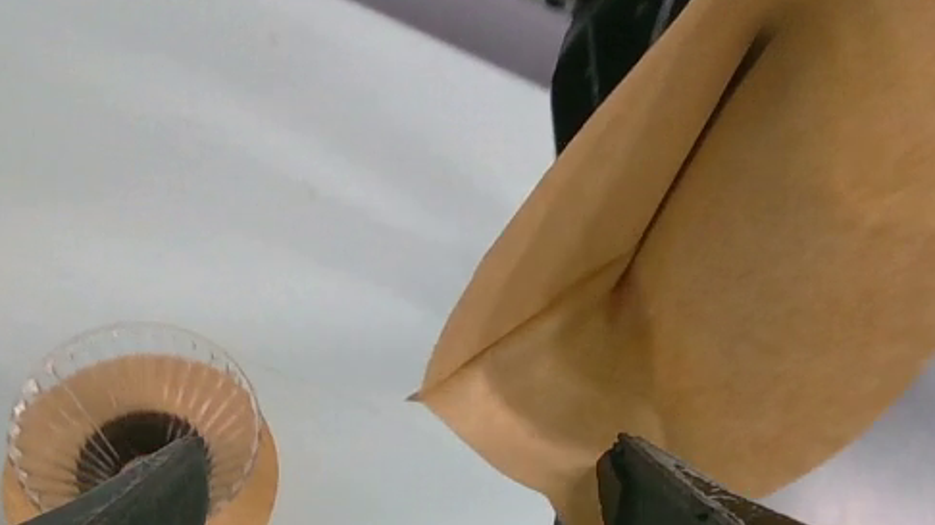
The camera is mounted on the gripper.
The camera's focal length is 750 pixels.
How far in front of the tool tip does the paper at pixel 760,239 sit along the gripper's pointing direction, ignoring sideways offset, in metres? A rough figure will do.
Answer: 0.03 m or so.
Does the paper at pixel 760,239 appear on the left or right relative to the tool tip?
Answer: That's right.
